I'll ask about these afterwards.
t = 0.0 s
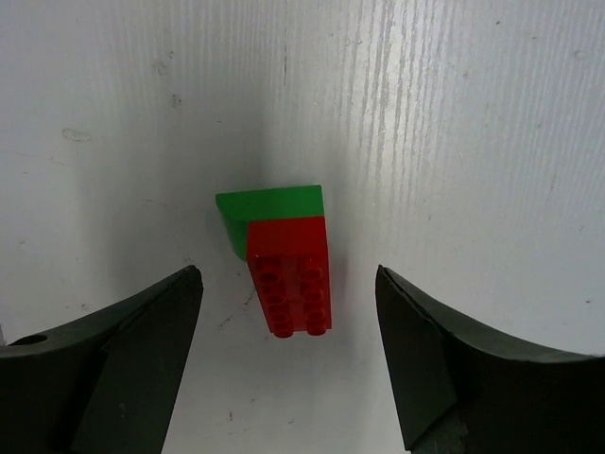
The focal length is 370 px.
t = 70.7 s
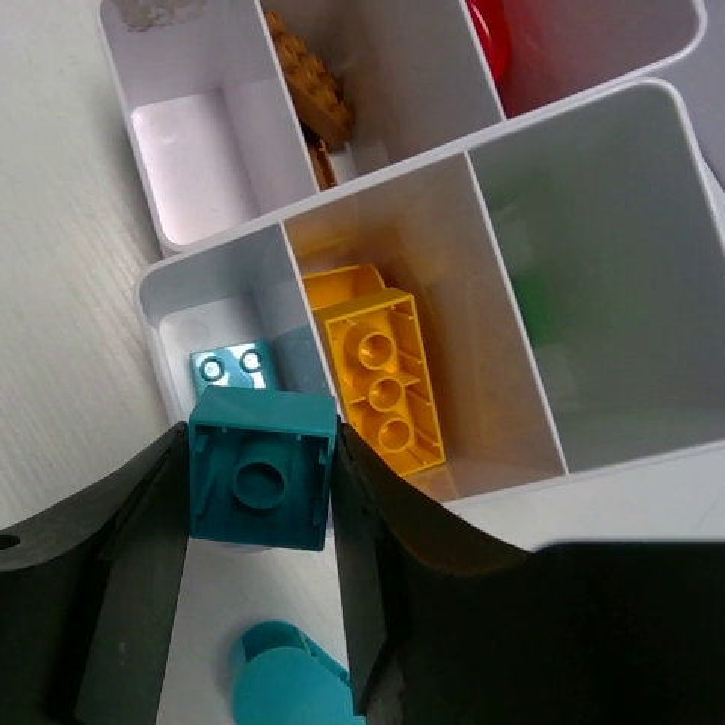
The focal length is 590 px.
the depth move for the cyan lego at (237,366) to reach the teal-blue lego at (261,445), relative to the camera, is closer
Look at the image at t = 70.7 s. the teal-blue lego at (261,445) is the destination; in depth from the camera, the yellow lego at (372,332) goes closer
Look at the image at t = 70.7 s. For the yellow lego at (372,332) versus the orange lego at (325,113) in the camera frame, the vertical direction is down.
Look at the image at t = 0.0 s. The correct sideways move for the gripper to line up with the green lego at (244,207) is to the left.
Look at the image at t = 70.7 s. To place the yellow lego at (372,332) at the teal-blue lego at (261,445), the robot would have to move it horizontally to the left in the image.
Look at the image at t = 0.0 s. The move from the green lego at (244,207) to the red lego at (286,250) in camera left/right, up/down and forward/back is 2 cm right, 2 cm down and 2 cm back.
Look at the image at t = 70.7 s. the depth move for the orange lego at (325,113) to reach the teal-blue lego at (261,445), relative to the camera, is closer
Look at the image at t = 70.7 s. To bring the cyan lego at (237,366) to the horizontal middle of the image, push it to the right.
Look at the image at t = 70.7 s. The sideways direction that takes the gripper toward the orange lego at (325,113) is right.
